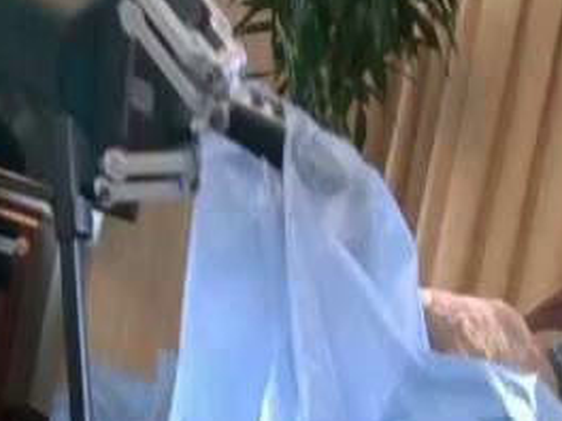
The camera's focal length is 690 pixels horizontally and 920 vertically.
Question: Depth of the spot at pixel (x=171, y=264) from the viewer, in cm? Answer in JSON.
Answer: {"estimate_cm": 275.2}

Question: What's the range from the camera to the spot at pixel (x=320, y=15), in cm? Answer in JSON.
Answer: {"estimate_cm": 223.3}

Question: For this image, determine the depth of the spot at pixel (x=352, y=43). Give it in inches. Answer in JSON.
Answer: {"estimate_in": 88.0}

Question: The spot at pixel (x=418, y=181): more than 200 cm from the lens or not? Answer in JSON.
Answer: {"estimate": true}

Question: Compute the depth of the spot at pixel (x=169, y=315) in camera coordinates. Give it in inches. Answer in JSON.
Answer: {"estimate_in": 107.4}

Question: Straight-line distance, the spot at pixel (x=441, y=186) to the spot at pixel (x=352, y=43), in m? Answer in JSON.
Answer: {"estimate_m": 0.731}

